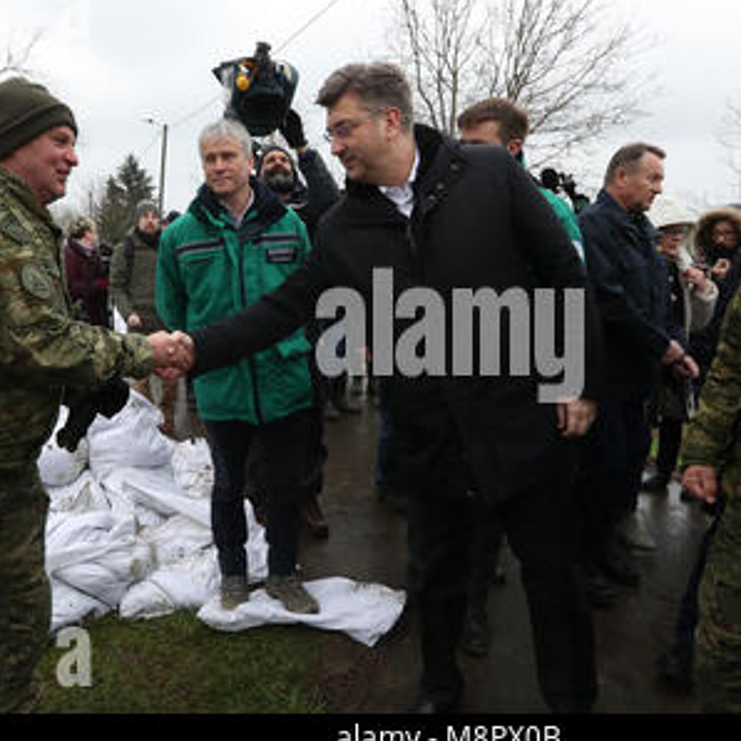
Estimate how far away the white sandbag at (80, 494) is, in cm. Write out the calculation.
Opposite edges: (49, 491), (106, 491)
True size: about 35.4 cm
Apparent size = 106 - 49 = 57 px
Focal length: about 610 px
Depth = focal length * true size / apparent size = 610 * 35.4 / 57 = 378.8 cm
